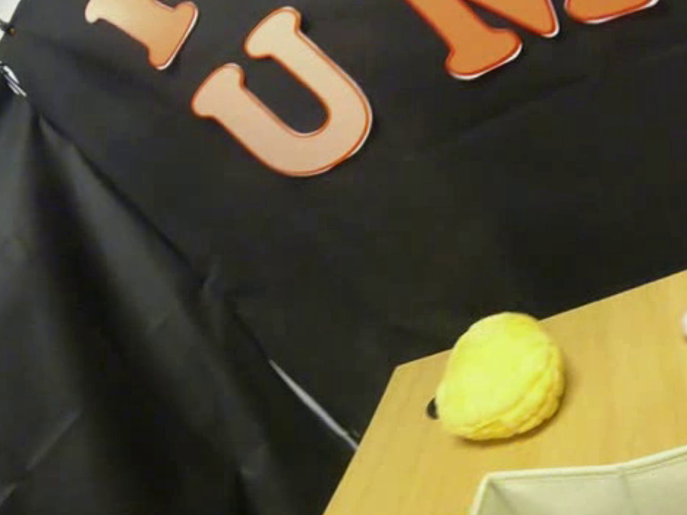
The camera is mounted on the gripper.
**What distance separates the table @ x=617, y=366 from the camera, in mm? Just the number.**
508

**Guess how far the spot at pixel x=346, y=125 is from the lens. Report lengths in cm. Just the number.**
75.1

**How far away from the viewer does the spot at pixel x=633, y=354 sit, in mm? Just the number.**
507

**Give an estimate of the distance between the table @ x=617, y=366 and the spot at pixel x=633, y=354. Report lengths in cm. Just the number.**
2.8

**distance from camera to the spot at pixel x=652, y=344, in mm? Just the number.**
499

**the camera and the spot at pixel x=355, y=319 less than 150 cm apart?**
yes

